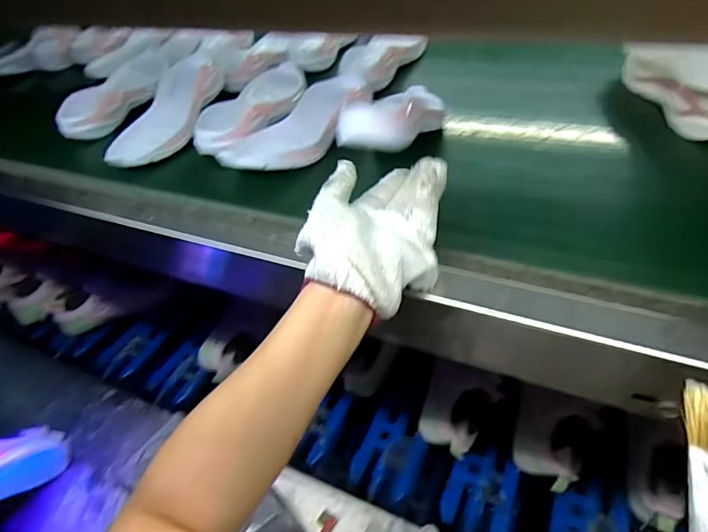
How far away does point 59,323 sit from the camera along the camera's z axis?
3.131 feet

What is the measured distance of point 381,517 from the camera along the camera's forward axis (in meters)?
0.62

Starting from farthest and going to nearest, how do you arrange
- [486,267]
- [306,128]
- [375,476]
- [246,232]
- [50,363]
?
[50,363] > [375,476] > [306,128] > [246,232] > [486,267]

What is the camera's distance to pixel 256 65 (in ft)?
2.45

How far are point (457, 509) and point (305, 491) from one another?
0.21 meters

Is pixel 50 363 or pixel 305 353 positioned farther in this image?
pixel 50 363

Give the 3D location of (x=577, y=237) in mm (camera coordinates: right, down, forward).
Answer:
(205, -26, 428)

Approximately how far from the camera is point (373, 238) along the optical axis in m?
0.36

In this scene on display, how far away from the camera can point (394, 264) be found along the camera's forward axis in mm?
347

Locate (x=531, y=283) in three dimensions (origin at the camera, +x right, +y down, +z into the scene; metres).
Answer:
(0.147, 0.015, 0.386)

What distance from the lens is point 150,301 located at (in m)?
1.01

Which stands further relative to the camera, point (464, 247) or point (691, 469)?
point (464, 247)

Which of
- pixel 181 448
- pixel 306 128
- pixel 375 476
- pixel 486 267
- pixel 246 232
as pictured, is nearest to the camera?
pixel 181 448

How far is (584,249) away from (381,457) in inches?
18.26

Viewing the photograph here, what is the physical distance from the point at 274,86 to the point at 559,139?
1.357 feet

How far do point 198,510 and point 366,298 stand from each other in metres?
0.18

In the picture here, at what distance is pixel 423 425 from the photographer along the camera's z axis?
0.73 metres

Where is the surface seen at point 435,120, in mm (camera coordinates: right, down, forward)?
(94, -169, 542)

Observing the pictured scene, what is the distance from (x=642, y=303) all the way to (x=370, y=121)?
0.29 metres

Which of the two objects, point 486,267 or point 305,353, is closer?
point 305,353

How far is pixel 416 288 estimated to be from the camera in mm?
385

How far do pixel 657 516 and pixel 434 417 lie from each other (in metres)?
0.30

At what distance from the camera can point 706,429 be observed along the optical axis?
189mm
